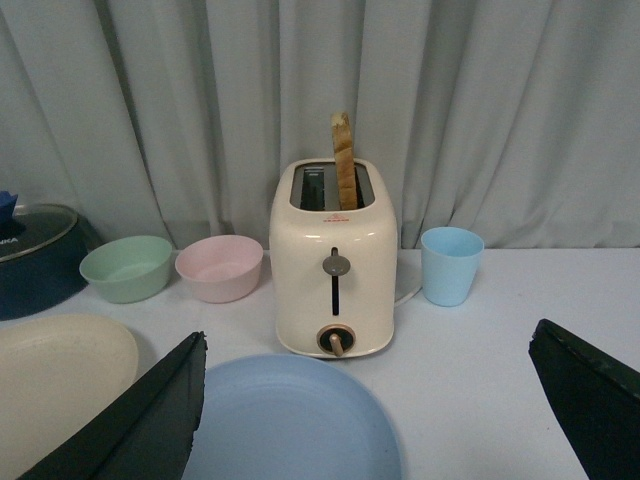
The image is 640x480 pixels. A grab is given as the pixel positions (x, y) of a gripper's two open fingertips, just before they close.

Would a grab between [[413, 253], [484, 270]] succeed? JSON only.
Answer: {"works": true}

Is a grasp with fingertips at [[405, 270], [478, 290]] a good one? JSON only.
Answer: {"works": false, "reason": "slips"}

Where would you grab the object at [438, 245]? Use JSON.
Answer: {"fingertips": [[413, 252], [485, 266]]}

